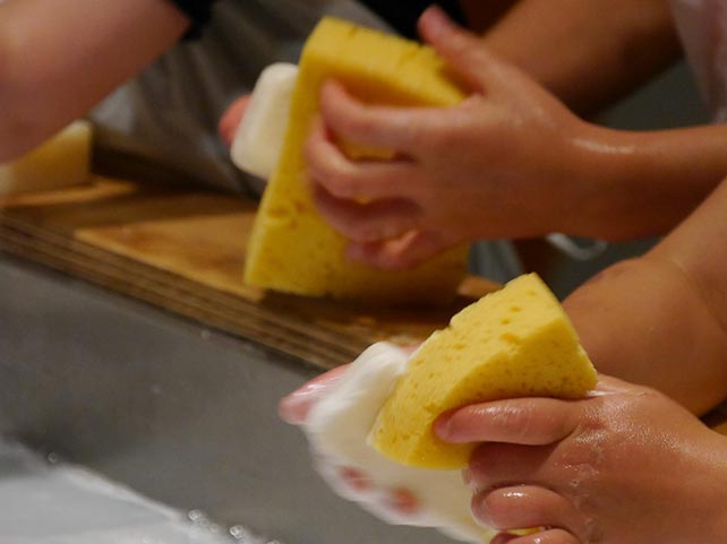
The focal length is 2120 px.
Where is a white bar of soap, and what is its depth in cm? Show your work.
Position in the image: (265, 121)
Edge pixels: (249, 173), (282, 63)
Apparent span = √((282 − 249)² + (173 − 63)²) = 115 px
Physical span ≈ 5.4 cm
Depth = focal length × physical span ÷ apparent span = 2120 × 5.4 ÷ 115 = 99.5 cm
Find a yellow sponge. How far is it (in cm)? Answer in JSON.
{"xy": [489, 372], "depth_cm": 71.4}
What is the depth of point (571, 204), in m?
0.97
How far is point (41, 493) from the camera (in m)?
1.03
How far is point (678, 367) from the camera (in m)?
0.86
